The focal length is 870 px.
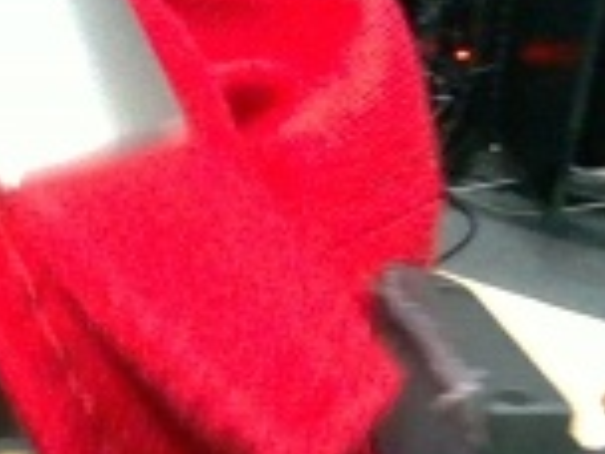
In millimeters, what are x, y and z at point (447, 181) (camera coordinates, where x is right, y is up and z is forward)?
(360, 112, 2280)

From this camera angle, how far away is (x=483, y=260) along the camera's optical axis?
196.0 centimetres

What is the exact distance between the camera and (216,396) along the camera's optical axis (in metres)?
0.087

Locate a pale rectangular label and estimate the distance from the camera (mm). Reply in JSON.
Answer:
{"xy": [13, 17], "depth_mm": 96}

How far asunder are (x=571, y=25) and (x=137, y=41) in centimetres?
180.4

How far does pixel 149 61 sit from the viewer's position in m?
0.103

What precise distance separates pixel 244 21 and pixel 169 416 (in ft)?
0.215

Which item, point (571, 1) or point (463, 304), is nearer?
point (463, 304)

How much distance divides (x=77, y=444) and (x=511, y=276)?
1.879 m

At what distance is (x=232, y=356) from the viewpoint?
0.294 ft

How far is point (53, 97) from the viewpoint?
0.310 ft

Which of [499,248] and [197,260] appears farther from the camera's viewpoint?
[499,248]

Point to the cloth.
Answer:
[204,420]

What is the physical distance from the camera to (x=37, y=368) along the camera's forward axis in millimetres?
75

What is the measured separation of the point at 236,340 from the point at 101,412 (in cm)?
1.9

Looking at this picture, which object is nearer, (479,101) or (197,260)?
(197,260)

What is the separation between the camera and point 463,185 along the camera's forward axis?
228.3 cm

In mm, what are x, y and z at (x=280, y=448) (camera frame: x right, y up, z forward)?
(-2, -23, 88)

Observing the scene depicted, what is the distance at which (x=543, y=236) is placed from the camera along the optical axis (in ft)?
6.784
